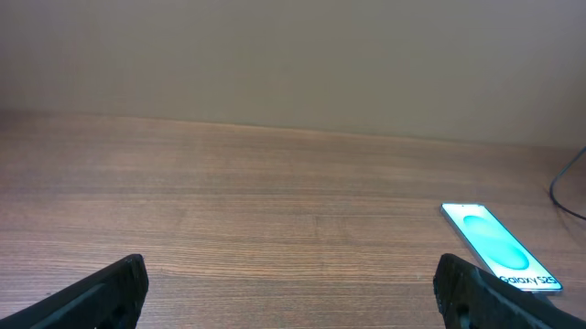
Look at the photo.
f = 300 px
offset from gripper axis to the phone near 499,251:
24.8 centimetres right, 17.7 centimetres down
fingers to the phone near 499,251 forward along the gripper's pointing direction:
20.2 centimetres
